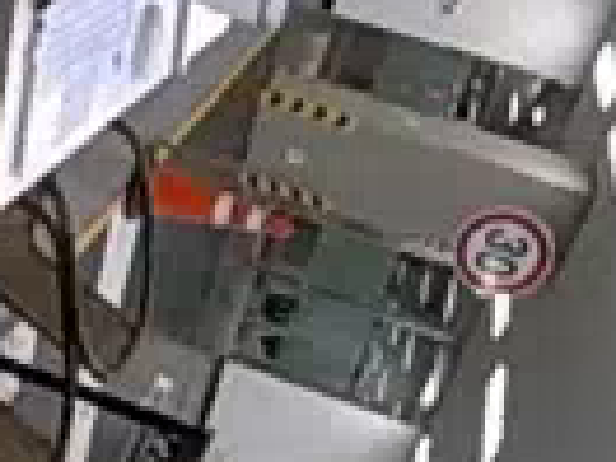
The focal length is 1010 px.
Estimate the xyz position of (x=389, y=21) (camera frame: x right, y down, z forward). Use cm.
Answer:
(68.9, -193.1, 996.3)

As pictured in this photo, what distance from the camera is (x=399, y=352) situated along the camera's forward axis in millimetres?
10686

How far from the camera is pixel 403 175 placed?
8.225 m

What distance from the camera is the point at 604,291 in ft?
22.320

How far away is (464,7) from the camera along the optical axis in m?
9.843

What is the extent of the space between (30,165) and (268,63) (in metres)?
7.190

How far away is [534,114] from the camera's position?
10169 millimetres

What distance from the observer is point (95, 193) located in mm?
4393

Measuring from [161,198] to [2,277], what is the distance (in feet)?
9.708

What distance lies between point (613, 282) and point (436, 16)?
3.958 m

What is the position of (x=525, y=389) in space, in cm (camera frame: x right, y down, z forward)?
(154.0, 118.5, 782.8)

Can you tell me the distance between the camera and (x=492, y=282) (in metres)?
5.160

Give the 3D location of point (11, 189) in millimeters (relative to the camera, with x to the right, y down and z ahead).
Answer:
(-356, -52, 1185)

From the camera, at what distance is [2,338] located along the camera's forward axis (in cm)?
352.5

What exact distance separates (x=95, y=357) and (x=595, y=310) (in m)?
5.388

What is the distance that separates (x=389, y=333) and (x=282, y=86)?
335.8 cm

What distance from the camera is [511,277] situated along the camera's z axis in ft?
16.851
